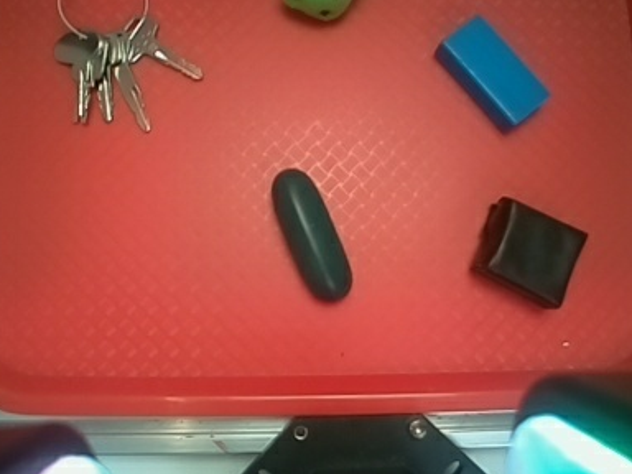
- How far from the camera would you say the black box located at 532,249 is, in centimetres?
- about 26.0 centimetres
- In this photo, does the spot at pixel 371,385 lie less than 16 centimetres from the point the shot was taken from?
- nope
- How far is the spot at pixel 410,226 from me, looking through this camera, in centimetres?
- about 28.6 centimetres
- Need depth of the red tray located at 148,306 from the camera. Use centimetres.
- about 27.7 centimetres
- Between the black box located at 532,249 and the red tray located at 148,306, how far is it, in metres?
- about 0.193 metres
